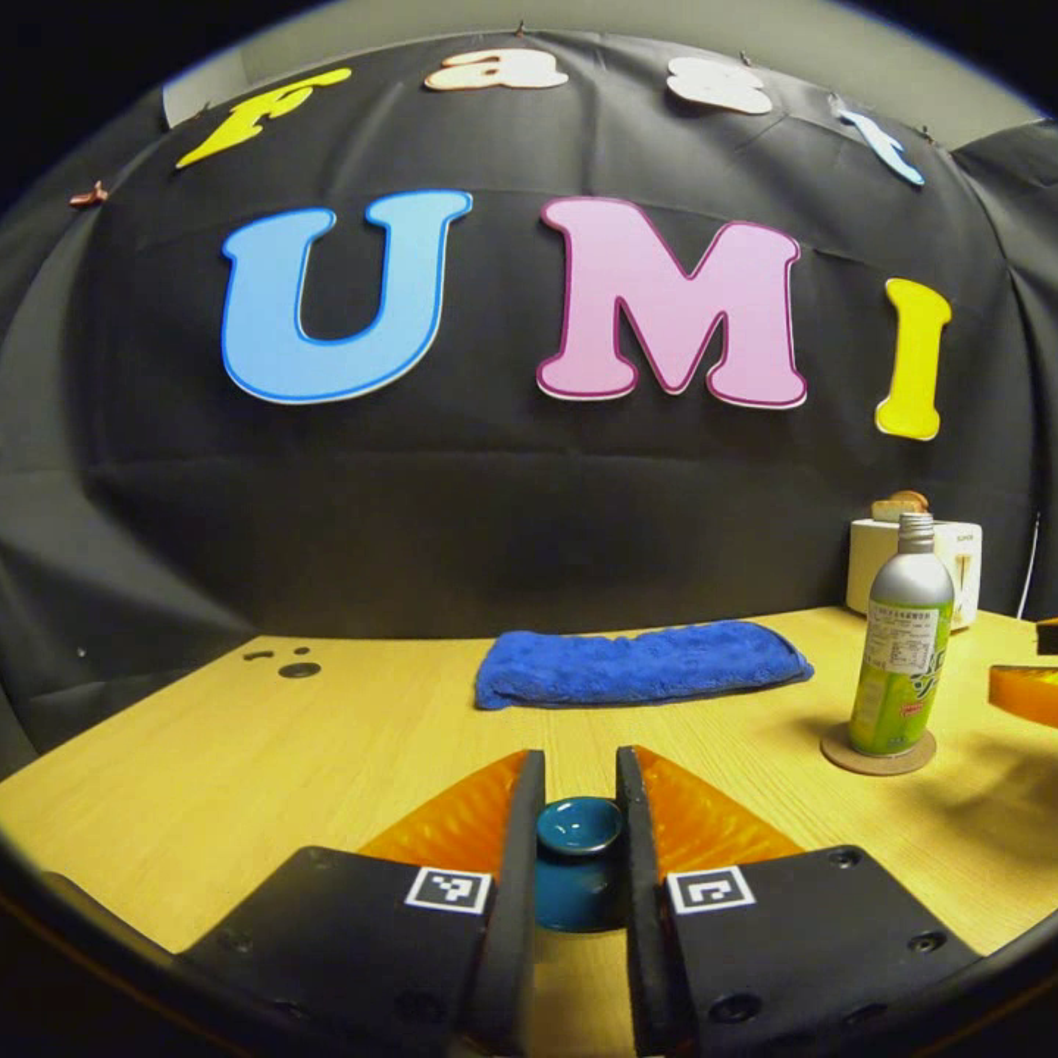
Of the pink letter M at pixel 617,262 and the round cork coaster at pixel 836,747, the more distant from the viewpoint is the pink letter M.
